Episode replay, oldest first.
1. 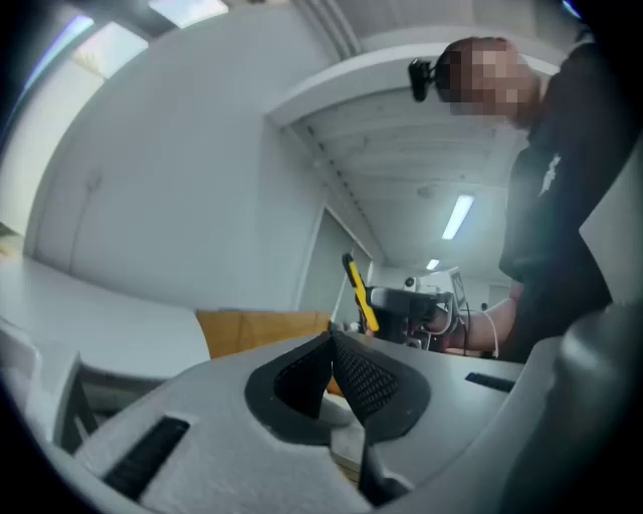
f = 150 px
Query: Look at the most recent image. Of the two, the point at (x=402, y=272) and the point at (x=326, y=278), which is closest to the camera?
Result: The point at (x=326, y=278).
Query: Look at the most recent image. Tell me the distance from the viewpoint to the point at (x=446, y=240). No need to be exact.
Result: About 2.4 meters.
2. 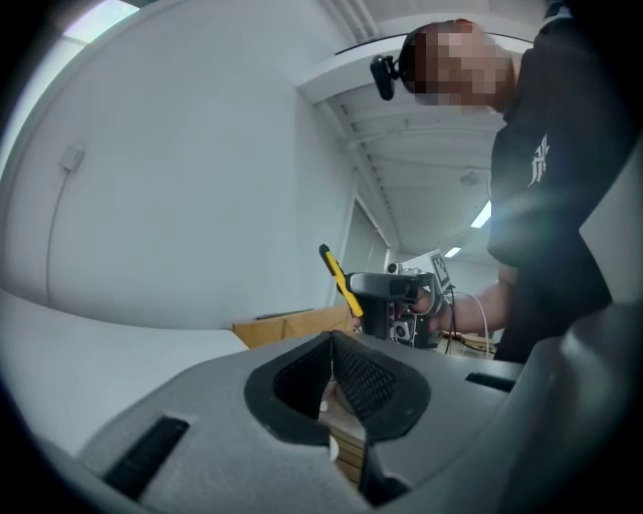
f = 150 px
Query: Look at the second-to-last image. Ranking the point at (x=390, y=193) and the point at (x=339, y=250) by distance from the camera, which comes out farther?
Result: The point at (x=339, y=250).
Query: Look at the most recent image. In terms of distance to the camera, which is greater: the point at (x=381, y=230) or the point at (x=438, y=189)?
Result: The point at (x=381, y=230).
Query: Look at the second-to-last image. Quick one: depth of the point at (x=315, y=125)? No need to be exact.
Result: About 1.3 meters.
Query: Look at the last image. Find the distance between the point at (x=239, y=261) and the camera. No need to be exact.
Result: About 0.8 meters.
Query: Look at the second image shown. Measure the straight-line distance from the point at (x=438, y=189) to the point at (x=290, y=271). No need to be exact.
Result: About 2.3 meters.
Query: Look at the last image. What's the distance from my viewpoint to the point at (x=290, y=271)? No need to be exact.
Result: About 1.1 meters.
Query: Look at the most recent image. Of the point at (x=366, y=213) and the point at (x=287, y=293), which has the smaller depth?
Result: The point at (x=287, y=293).
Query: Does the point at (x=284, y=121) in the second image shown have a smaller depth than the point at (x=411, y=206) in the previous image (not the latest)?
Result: Yep.
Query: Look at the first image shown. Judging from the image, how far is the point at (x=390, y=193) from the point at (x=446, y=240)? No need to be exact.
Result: About 1.6 meters.
